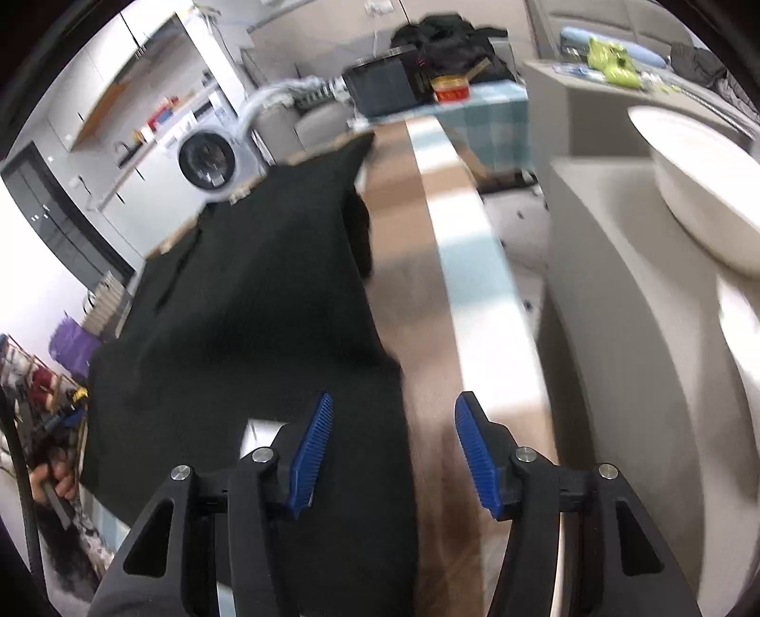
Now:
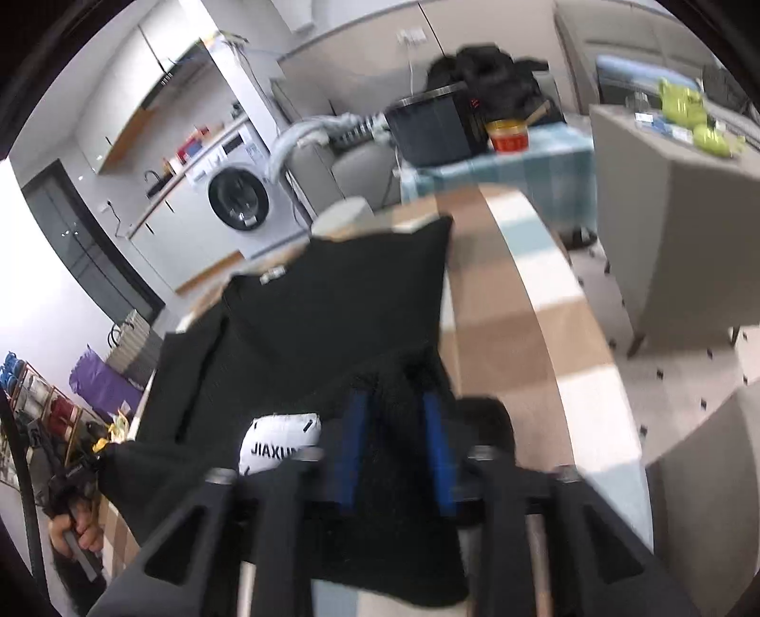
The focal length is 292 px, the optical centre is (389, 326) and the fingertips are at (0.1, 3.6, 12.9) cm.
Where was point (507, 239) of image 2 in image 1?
[411, 144]
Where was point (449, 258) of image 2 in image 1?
[368, 159]
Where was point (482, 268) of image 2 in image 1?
[391, 163]
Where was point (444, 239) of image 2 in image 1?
[366, 145]
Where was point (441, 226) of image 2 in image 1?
[365, 138]
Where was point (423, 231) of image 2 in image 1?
[351, 143]
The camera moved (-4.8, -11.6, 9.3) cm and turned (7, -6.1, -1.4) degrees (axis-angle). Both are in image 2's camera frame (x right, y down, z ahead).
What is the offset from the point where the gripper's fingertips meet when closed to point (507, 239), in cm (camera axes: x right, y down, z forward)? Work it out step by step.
In image 1: (411, 144)
Lens distortion: too large to triangulate
Depth ≈ 26.9 cm
Right of the camera ≈ 11.9 cm
Down from the camera ≈ -8.8 cm
Offset = (right, down, depth) - fingertips = (11.9, -8.8, 26.9) - (0.1, 3.6, 12.9) = (11.8, -12.4, 14.0) cm
Would closing now pinch that exact spot? no
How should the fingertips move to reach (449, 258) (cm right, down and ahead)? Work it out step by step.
In image 1: (368, 159)
Lens distortion: too large to triangulate
Depth ≈ 28.5 cm
Right of the camera ≈ 6.0 cm
Down from the camera ≈ -6.8 cm
Offset = (right, down, depth) - fingertips = (6.0, -6.8, 28.5) - (0.1, 3.6, 12.9) = (5.9, -10.4, 15.6) cm
Would closing now pinch that exact spot? no
